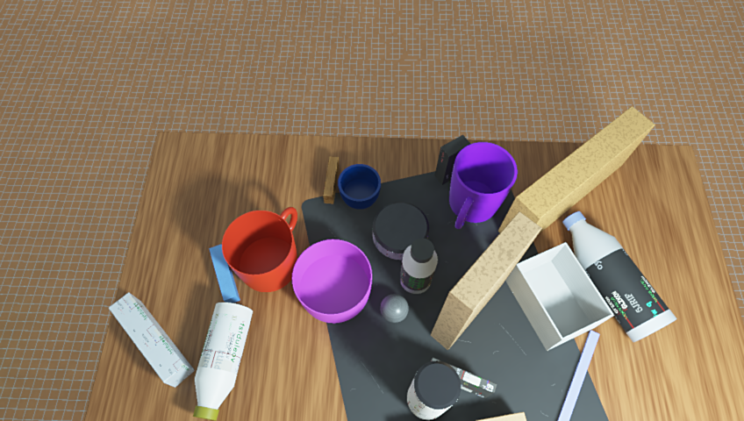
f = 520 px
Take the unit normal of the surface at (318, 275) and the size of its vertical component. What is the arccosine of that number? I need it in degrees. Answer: 0°
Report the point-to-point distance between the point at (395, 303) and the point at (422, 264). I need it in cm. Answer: 8 cm
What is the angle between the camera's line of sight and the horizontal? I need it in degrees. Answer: 64°
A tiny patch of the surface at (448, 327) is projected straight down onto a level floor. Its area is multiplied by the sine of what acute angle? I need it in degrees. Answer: 0°
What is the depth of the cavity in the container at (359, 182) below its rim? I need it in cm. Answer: 3 cm
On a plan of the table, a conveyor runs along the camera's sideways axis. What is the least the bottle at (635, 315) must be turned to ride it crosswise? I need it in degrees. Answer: 26°
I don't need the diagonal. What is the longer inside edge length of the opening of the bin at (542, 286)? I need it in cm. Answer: 11 cm
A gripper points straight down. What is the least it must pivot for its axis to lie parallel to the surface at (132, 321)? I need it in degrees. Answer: 90°
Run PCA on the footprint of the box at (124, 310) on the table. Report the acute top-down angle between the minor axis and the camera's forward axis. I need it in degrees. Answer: 46°
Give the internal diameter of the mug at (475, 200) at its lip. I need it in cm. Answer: 8 cm
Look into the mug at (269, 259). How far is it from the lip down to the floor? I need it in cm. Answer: 8 cm
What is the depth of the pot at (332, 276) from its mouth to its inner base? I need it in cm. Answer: 5 cm
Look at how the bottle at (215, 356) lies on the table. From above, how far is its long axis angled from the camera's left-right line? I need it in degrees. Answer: 82°
